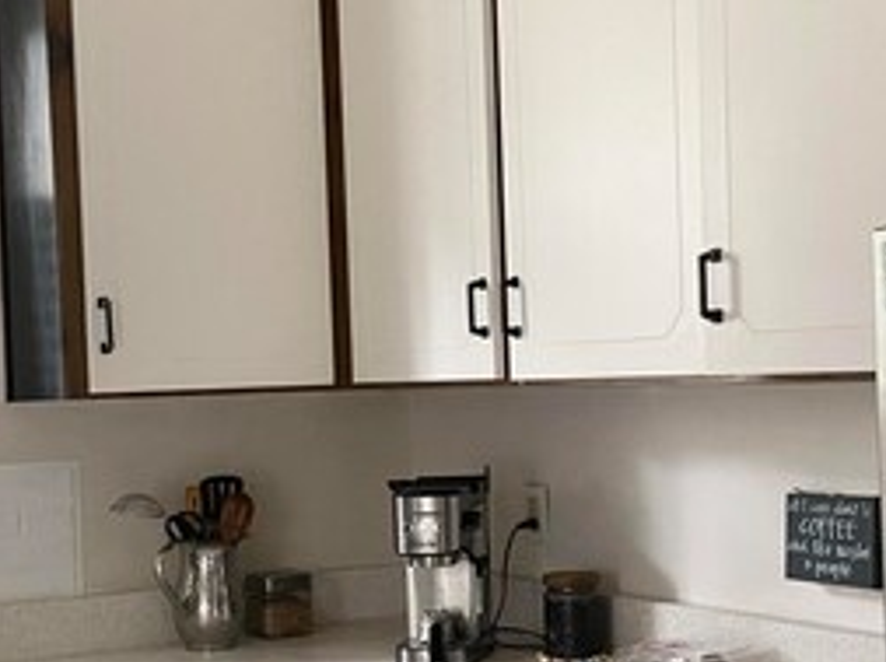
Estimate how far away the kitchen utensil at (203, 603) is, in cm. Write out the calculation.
Opposite edges: (199, 541), (199, 651)
Real size ~ 19.6 cm
Size in pixels = 651 - 541 = 110 px
Focal length ~ 1610 px
Depth = focal length * real size / size in pixels = 1610 * 19.6 / 110 = 286.9 cm
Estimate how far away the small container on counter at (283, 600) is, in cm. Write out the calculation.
Opposite edges: (245, 604), (314, 604)
Real size ~ 12.8 cm
Size in pixels = 314 - 245 = 69 px
Depth = focal length * real size / size in pixels = 1610 * 12.8 / 69 = 298.7 cm
